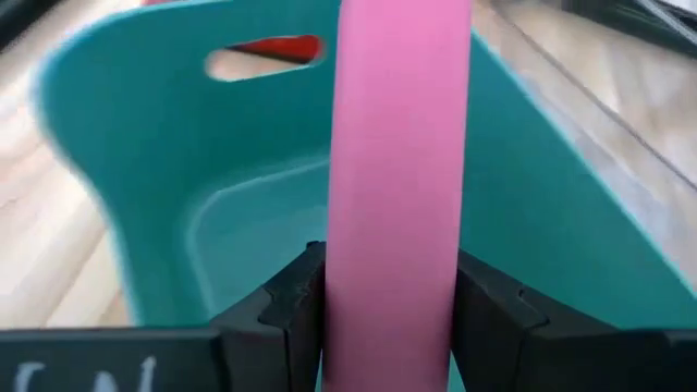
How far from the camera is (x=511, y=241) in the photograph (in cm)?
18.8

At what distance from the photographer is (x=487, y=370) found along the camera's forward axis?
7.3cm

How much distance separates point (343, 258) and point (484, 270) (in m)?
0.035

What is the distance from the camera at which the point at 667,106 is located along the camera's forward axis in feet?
1.316

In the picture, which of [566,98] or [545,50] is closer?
[566,98]

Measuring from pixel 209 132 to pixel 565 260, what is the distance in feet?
0.674

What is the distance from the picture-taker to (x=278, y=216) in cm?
23.3

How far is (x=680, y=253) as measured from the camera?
0.992 feet

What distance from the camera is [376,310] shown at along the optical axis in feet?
0.248

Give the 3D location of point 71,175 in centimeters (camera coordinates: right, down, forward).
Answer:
(-17.6, -1.5, 21.9)

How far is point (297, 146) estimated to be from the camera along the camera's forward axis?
0.251 m

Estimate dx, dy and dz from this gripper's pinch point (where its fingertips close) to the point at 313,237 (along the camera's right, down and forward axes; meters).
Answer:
(-0.035, 0.006, 0.122)

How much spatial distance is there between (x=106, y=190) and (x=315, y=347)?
0.125m

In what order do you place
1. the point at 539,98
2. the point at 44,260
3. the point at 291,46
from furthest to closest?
1. the point at 539,98
2. the point at 291,46
3. the point at 44,260

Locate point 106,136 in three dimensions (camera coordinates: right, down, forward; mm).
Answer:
(-110, -28, 157)

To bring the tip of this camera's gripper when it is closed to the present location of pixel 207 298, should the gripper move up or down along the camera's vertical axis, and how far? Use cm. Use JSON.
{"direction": "down", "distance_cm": 3.8}

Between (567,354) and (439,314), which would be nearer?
(567,354)

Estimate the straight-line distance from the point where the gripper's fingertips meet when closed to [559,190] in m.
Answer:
0.099

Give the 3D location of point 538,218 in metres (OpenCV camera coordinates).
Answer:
(0.091, 0.009, 0.170)

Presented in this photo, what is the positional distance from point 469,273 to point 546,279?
12.0 cm

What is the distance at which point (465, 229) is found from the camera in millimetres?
213

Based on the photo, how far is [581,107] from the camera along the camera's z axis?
1.207 feet

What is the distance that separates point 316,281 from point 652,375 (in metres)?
0.060

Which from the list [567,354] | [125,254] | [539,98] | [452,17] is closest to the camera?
[567,354]

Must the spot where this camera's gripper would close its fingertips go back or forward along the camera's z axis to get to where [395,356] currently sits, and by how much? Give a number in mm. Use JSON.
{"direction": "back", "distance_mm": 33}

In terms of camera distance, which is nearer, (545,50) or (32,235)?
(32,235)

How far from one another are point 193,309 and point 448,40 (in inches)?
7.30
